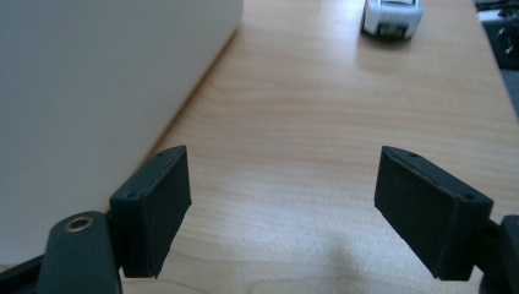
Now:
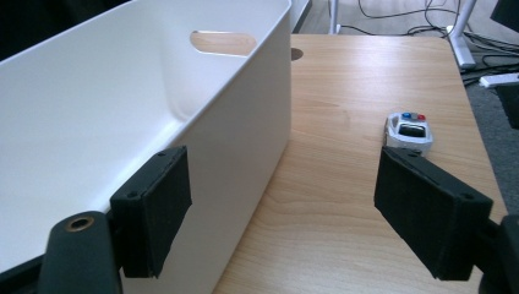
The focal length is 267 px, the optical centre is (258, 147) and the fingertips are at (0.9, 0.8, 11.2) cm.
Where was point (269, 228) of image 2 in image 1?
[208, 121]
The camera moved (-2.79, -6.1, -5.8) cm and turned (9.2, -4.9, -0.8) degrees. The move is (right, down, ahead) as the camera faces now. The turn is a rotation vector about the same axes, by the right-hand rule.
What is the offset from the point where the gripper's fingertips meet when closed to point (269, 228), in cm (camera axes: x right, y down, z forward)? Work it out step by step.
In image 1: (208, 121)
Lens distortion: small
Corrected for the turn = (208, 121) rotated by (-9.2, 4.9, 0.8) degrees = (232, 164)
Shift in y = 164 - 228 = -64 px
Pixels from centre = 164 - 147 = 17 px
Depth = (focal length · move down - pixels from centre · move ahead) / shift = (267 · (-6.1) - 17 · (-5.8)) / (-64) = (-1628.7 - (-98.6)) / (-64) = -1530.1 / (-64) = 23.9 cm
Right of the camera = (x - centre x) · depth / focal length = (269 - 258) · 23.9 / 267 = 1.0 cm
Down from the camera = (y - centre y) · depth / focal length = (228 - 147) · 23.9 / 267 = 7.3 cm
Offset = (right, down, depth) - fingertips = (1.0, 7.3, 23.9) - (0.9, 0.8, 11.2) = (0.1, 6.5, 12.7) cm
Would closing now pinch that exact spot? no
